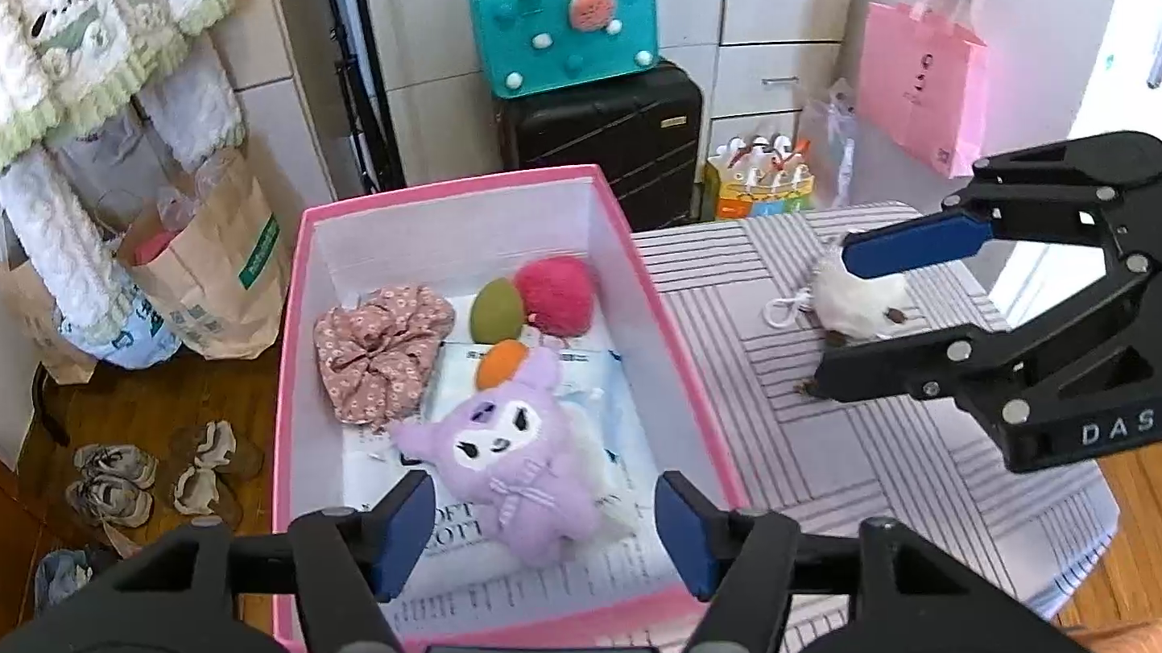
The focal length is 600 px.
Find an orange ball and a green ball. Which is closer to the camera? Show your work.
Orange ball: pixel (500, 362), depth ≈ 36.1 cm
Green ball: pixel (496, 310), depth ≈ 41.3 cm
Comparison: 36.1 < 41.3
Answer: orange ball
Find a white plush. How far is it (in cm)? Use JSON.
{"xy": [858, 310], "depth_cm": 39.9}
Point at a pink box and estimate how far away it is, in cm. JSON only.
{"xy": [293, 362], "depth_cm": 30.8}
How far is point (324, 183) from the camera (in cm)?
127.4
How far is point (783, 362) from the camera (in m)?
0.42
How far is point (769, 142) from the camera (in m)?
1.33
